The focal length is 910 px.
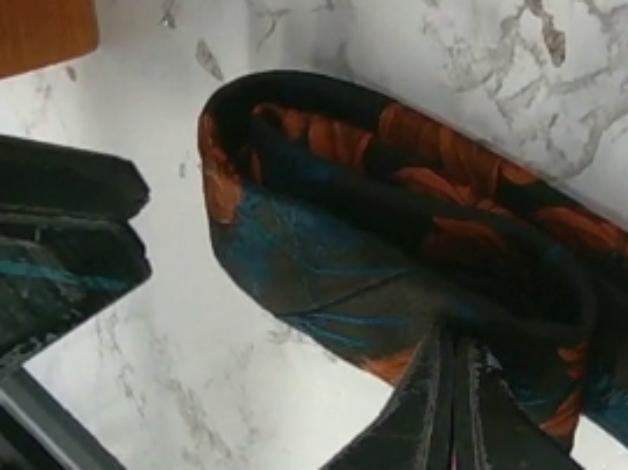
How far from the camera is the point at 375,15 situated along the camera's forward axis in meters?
0.175

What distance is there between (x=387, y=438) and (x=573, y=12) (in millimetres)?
78

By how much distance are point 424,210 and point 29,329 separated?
0.073m

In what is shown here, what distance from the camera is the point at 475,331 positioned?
14.3 centimetres

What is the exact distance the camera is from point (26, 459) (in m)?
0.474

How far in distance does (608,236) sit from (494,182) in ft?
0.081

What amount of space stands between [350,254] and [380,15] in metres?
0.049

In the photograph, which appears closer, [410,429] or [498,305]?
[410,429]

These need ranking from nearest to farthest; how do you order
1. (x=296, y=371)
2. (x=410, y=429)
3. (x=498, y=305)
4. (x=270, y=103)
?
(x=410, y=429), (x=498, y=305), (x=270, y=103), (x=296, y=371)

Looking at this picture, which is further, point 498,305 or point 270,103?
point 270,103

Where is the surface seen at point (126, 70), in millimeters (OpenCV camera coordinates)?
(-49, -44, 257)

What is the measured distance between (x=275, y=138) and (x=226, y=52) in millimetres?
50

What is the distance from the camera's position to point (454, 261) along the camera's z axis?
0.157 meters

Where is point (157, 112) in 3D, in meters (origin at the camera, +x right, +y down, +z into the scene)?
(-0.041, -0.033, 0.255)

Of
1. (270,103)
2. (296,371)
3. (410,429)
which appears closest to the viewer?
(410,429)

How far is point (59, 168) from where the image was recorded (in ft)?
0.669

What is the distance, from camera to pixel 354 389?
0.775 ft

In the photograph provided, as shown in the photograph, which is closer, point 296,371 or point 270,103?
point 270,103

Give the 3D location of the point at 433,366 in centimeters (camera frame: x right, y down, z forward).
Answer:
(1.7, 1.9, 12.8)

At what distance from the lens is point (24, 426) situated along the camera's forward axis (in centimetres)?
47.0

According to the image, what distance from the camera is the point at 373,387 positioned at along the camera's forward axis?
0.229 m

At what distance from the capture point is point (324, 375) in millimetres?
244

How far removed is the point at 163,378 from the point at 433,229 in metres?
0.191
